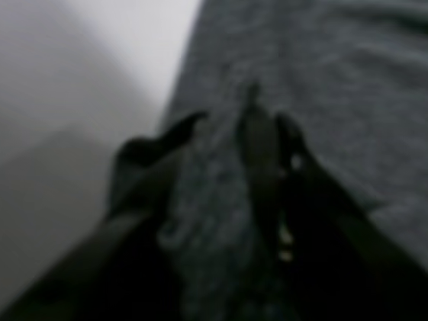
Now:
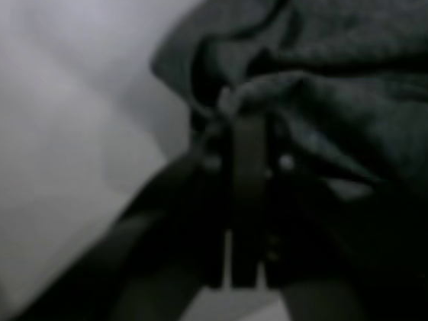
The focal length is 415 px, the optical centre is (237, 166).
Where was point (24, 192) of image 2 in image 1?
out of view
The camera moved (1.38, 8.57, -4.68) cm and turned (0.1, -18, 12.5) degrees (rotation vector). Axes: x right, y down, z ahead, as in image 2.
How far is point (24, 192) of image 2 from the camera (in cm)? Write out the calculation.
Match in image 1: out of view, so can't triangulate
Estimated depth ≈ 20.1 cm
